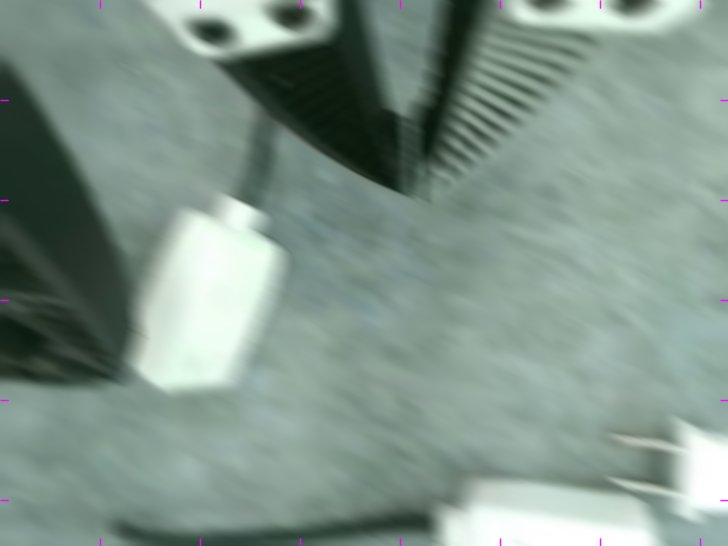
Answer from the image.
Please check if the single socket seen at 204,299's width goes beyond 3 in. no
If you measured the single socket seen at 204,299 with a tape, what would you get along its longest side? 2.4 in
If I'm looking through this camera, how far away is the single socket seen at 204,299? 5.9 in
